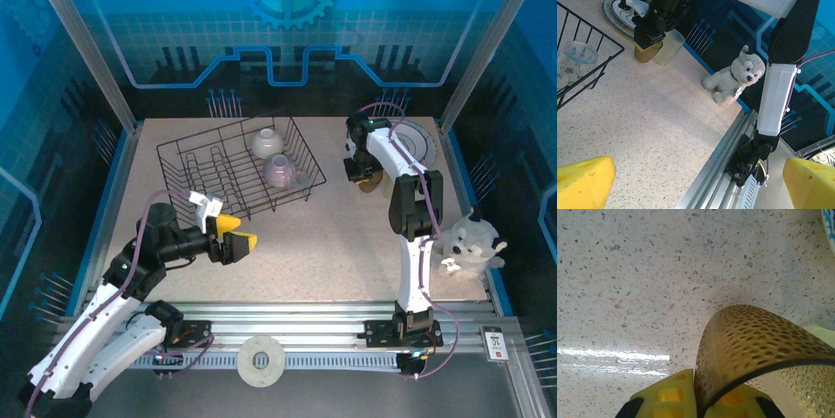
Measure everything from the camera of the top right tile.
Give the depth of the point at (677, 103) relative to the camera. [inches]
21.0 in.
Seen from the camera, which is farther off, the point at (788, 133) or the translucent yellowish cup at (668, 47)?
The point at (788, 133).
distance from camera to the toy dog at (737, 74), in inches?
23.1 in.
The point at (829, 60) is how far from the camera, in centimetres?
60.5 cm.
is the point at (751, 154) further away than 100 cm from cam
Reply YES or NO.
NO.
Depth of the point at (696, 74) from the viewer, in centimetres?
71.0 cm.
